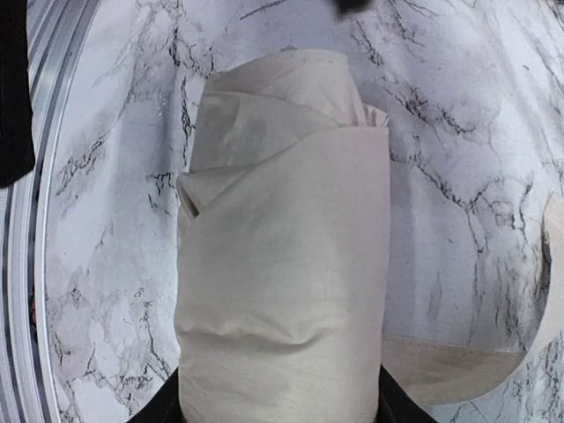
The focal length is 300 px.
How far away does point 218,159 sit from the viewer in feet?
0.231

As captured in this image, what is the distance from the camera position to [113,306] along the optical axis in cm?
12.0

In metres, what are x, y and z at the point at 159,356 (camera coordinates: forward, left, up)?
(0.114, 0.049, -0.063)

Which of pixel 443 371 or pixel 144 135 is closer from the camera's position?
pixel 443 371

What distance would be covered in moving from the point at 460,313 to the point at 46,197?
213 mm

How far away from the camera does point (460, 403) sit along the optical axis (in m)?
0.098

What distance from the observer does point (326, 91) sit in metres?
0.065

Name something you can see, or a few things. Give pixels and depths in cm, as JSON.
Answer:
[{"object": "umbrella", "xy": [282, 247], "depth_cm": 5.8}]

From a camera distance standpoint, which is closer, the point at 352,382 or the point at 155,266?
the point at 352,382

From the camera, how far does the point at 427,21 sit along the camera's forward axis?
0.133 meters

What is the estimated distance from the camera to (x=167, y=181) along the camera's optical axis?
12.8 centimetres

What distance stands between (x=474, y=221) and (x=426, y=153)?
3.7 centimetres

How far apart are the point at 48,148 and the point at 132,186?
0.073m

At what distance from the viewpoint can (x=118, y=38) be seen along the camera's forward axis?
5.93 inches

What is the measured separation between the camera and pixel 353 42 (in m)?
0.134

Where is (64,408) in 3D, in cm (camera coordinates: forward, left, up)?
(11.2, 11.3, -10.7)
